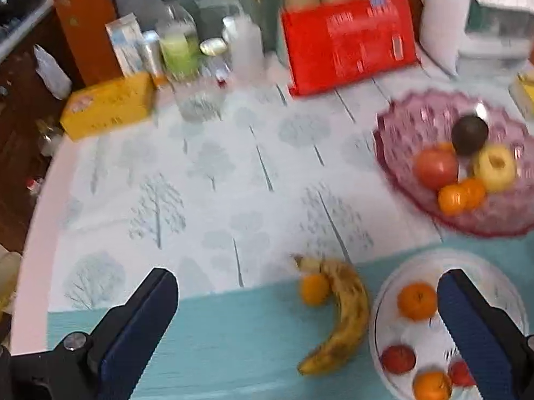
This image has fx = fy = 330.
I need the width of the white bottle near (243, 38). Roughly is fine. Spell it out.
Six centimetres.
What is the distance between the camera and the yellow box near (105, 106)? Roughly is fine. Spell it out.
Fifty-two centimetres.
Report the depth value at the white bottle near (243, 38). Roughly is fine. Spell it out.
Fifty-six centimetres.
